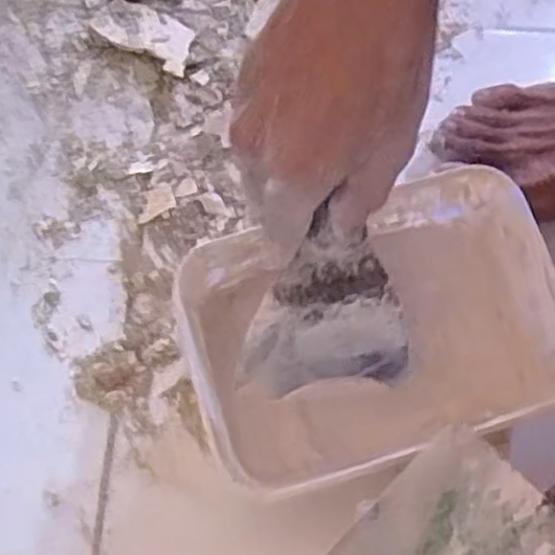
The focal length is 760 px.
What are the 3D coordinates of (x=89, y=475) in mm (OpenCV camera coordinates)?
(-112, 118, 452)

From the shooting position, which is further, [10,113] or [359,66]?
[10,113]

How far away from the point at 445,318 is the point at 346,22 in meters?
0.25

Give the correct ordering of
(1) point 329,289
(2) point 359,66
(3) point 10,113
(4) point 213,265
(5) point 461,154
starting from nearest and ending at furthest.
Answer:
(2) point 359,66 → (1) point 329,289 → (4) point 213,265 → (5) point 461,154 → (3) point 10,113

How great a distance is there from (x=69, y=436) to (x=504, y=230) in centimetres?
28.3

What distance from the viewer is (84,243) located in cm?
49.6

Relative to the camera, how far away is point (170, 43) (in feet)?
1.72

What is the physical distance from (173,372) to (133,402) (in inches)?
1.18

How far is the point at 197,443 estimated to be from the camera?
45.6cm

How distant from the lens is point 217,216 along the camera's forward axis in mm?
496

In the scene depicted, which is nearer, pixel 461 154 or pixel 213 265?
pixel 213 265

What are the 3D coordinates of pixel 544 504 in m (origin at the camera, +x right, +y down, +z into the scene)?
(0.112, 0.095, 0.320)

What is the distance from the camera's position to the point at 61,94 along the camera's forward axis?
20.84 inches

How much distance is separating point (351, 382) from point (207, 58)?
0.839 feet

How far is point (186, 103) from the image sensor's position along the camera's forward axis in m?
0.52

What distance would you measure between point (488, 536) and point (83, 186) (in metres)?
0.33

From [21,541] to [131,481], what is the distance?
0.07 metres

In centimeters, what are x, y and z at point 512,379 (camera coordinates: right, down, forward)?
(14.0, 6.1, 45.3)

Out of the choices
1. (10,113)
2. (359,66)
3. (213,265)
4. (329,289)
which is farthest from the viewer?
(10,113)

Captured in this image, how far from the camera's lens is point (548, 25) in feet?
1.78

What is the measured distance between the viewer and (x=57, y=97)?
0.53 m

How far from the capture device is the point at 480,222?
0.45 m
